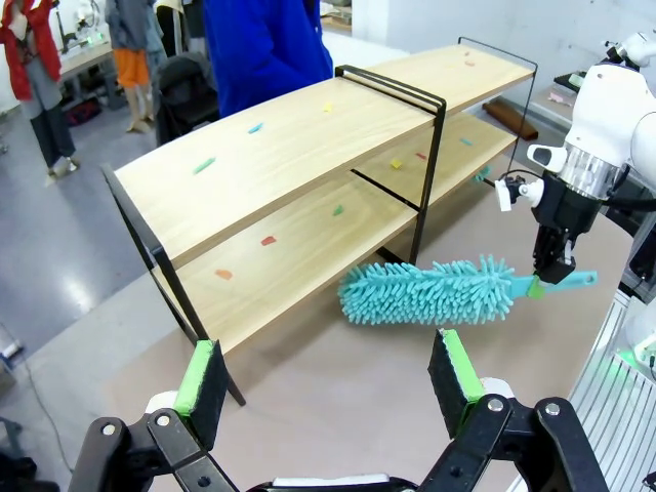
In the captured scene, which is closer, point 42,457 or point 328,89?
point 328,89

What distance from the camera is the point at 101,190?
92.87 inches

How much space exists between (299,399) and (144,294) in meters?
1.459

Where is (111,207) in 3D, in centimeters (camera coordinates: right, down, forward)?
(-146.7, -29.7, 221.9)

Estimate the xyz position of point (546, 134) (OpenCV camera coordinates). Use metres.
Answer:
(1.896, -1.010, 2.727)

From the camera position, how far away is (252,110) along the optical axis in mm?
495

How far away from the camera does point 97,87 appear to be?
3561 millimetres

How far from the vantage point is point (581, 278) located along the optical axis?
1.469 feet

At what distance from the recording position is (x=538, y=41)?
251.7 cm

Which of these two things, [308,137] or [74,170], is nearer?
[308,137]

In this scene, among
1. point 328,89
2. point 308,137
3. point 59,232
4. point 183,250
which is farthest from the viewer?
point 59,232

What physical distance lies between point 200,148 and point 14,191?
3345mm

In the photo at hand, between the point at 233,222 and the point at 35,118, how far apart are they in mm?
2872

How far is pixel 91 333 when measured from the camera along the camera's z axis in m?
1.569

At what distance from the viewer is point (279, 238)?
1.897 feet

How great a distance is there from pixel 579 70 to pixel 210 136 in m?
3.357

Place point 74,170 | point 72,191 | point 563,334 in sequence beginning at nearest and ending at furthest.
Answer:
point 563,334
point 72,191
point 74,170

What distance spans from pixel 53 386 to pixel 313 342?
156.0cm

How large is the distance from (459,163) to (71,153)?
9.622ft

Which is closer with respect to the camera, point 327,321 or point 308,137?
point 308,137

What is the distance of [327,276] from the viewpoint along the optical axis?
52.7 centimetres

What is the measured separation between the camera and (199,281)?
0.522 m

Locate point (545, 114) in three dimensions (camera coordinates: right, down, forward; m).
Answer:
(1.046, -0.658, 1.489)
